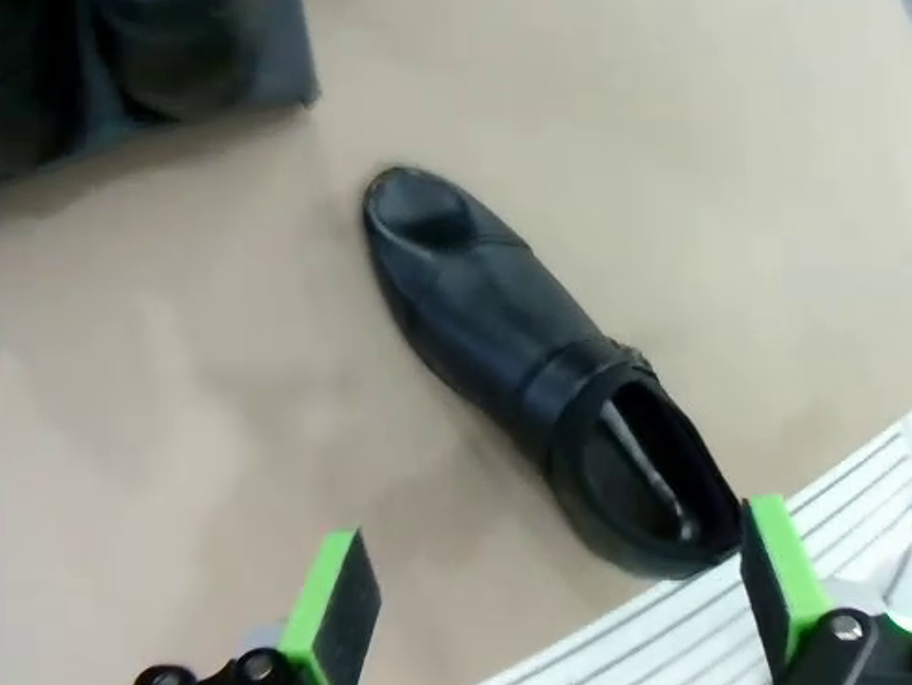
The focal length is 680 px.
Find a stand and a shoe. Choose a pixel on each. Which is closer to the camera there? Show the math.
Stand: pixel (226, 12), depth ≈ 20.9 cm
Shoe: pixel (543, 383), depth ≈ 31.3 cm
Compare the depths: 20.9 < 31.3
Answer: stand
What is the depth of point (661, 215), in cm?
44.9
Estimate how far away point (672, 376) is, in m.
0.43
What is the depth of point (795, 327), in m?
0.48
